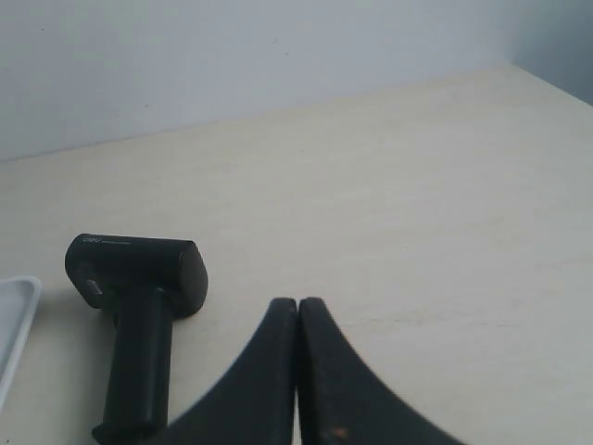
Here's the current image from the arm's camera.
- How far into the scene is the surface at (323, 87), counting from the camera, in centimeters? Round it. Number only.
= 69
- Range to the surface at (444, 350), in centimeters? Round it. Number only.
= 31
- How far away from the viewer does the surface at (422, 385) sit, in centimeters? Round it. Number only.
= 29
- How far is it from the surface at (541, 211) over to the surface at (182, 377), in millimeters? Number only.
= 337
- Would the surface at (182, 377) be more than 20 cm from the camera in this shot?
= Yes.
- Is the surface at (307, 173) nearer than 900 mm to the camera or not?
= Yes.
